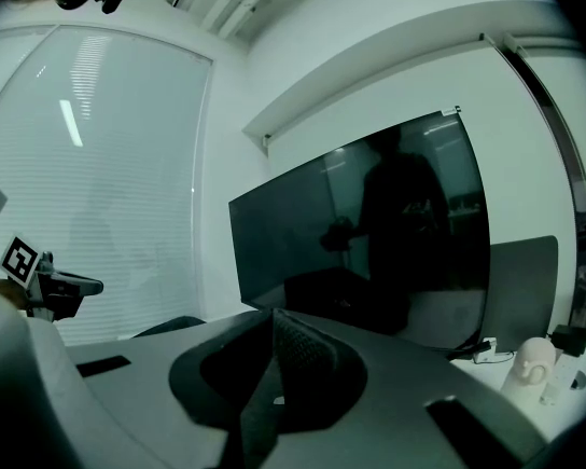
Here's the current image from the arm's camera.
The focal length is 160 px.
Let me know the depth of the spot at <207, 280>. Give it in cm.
65.0 cm
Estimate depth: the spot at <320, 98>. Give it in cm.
69.3 cm
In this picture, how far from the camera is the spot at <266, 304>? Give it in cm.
44.8 cm
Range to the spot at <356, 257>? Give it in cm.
27.5 cm
